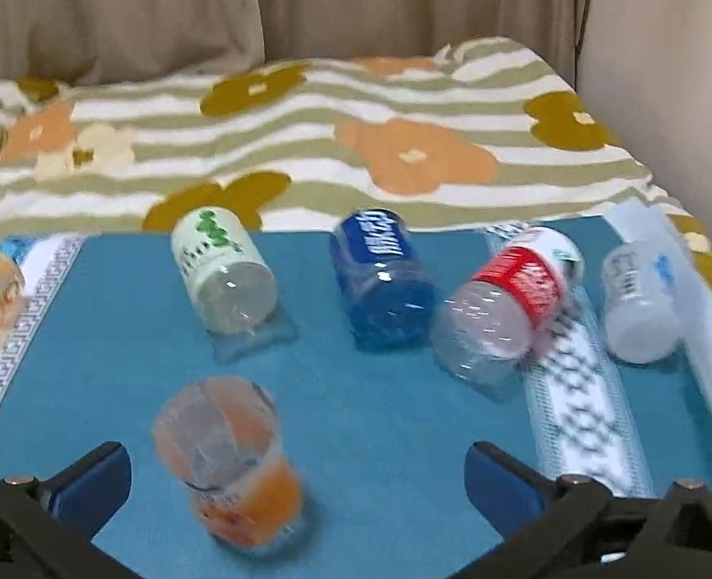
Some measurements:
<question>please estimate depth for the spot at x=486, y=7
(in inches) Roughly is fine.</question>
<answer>That's 55 inches.</answer>
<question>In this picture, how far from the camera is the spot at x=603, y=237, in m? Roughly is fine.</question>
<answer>Roughly 0.48 meters from the viewpoint.</answer>
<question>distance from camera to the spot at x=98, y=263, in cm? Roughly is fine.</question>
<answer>I'd say 45 centimeters.</answer>
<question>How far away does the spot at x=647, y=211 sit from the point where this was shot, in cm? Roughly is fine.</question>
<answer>The camera is 46 centimeters from the spot at x=647, y=211.</answer>
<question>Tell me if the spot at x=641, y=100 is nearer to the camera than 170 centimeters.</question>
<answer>yes</answer>
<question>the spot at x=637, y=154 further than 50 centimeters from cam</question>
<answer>yes</answer>
